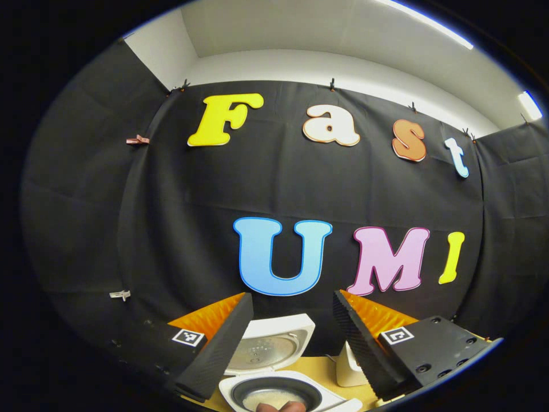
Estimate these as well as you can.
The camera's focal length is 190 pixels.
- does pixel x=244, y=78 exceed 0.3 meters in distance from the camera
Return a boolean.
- True
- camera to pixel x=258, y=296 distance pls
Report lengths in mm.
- Approximately 566 millimeters.
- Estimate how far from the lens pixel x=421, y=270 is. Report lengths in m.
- Its depth is about 0.536 meters.
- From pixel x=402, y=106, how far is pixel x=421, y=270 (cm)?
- Somewhere around 90.9 centimeters.
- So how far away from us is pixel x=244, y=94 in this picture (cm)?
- Its depth is about 69.4 centimeters.
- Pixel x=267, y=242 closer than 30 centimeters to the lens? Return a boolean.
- False
